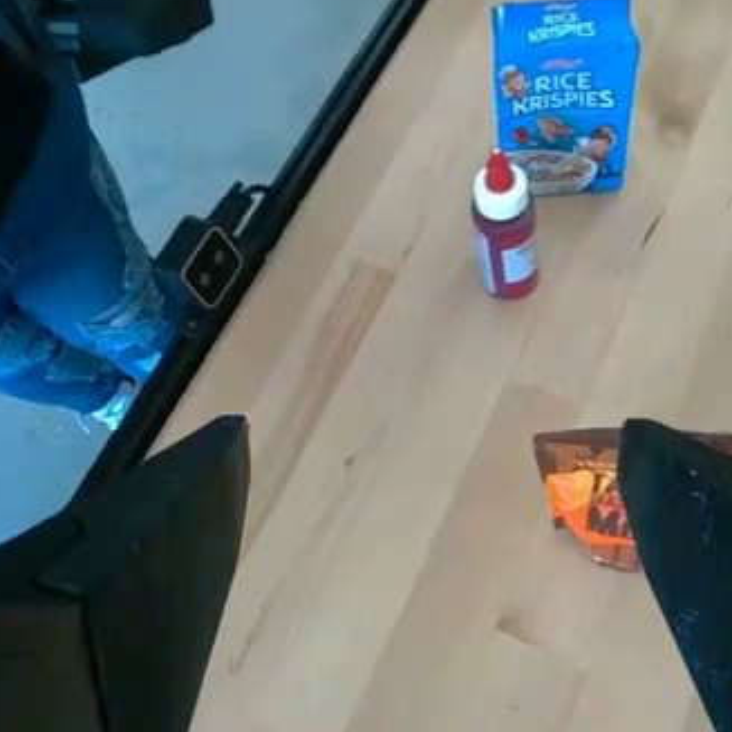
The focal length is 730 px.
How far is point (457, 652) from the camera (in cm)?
36.8
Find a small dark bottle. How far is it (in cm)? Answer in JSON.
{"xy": [502, 209], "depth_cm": 37.7}
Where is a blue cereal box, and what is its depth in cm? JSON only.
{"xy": [567, 43], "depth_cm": 37.5}
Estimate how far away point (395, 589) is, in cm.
38.8
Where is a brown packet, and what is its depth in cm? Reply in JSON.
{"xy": [578, 453], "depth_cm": 29.6}
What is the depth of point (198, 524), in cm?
8.3
